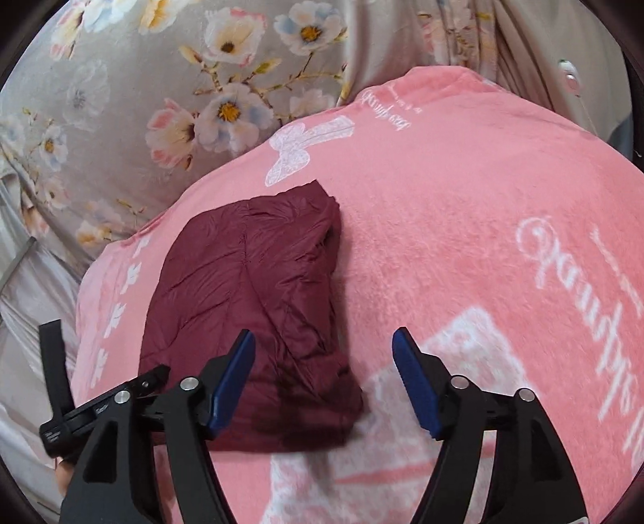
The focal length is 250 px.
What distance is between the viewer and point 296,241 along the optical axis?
0.690 feet

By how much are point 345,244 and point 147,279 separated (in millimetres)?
542

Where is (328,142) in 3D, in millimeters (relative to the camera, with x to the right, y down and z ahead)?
(10, -258, 455)

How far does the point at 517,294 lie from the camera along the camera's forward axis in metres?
0.137

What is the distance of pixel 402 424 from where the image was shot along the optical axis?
12.6cm

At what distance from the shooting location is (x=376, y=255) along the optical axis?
222mm

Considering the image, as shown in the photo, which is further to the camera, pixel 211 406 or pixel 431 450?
pixel 431 450

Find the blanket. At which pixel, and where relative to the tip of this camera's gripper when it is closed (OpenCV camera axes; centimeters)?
(463, 242), offset (11.6, -6.1, 5.7)

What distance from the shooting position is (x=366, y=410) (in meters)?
0.142

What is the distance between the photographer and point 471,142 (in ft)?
0.902

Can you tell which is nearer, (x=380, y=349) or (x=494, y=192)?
(x=380, y=349)

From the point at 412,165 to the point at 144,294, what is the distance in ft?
1.945

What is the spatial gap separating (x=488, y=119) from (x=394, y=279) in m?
0.358

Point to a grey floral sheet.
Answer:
(121, 101)

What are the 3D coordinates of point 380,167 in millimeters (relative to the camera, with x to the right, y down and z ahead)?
(80, -147, 325)

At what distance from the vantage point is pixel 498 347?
0.409ft

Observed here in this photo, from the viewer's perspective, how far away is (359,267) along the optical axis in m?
0.223

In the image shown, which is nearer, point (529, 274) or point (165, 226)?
point (529, 274)

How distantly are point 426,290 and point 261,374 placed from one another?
0.132 meters
